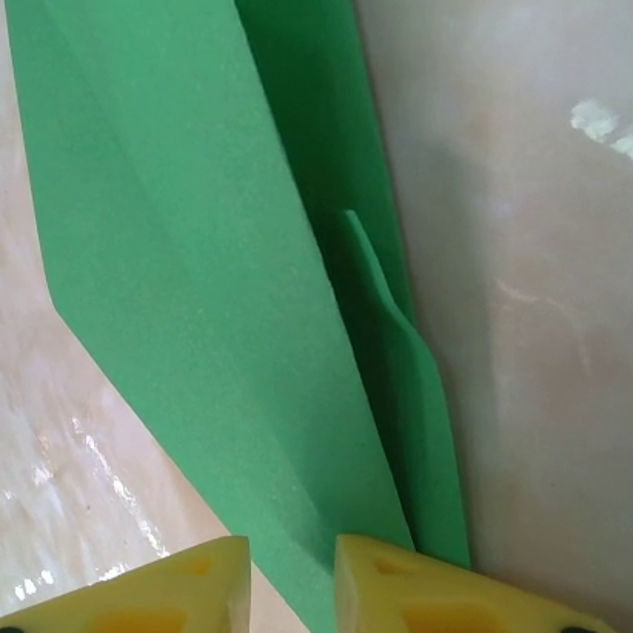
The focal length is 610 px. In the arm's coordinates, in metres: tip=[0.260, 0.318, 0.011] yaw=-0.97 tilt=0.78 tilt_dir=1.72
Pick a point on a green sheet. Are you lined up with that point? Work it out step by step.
Green sheet: pixel (188, 279)
Going straight down, the gripper lands at: (310, 557)
Gap right in the image ≈ -0.022 m
Gap up in the image ≈ 0.043 m
Image right, in the arm's axes = (cos(yaw), sin(yaw)) = (cos(-0.97), sin(-0.97)) = (0.565, -0.825)
Image up, in the arm's axes = (-sin(yaw), cos(yaw)) = (0.825, 0.565)
Move = gap right × image right + gap up × image up = -0.022 × (0.565, -0.825) + 0.043 × (0.825, 0.565) = (0.023, 0.042) m
Target = tip + move = (0.260, 0.318) + (0.023, 0.042) = (0.283, 0.360) m
Distance to move = √(0.023² + 0.042²) = 0.048 m
Lined up (within 0.02 m)? 0.048 ≥ 0.02, so no
